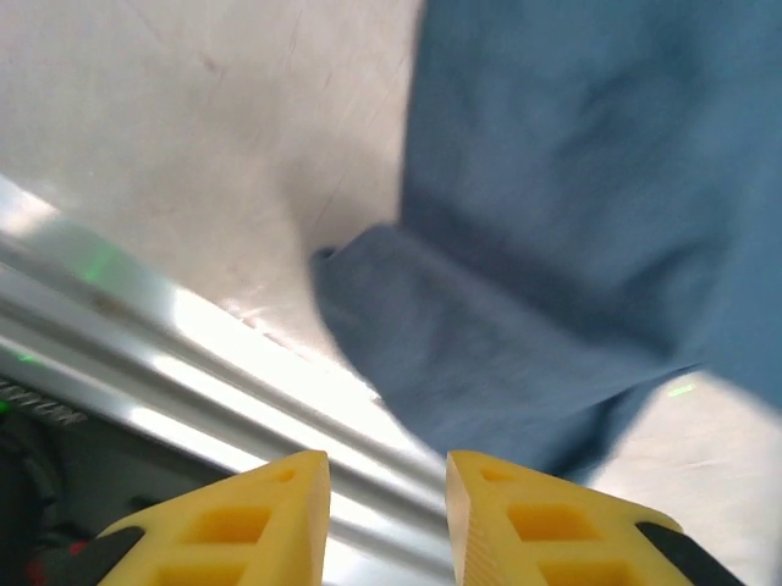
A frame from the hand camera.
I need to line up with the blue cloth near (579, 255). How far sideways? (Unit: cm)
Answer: Around 7.2 centimeters right.
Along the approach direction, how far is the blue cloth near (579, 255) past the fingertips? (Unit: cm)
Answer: Something like 9.8 centimeters.
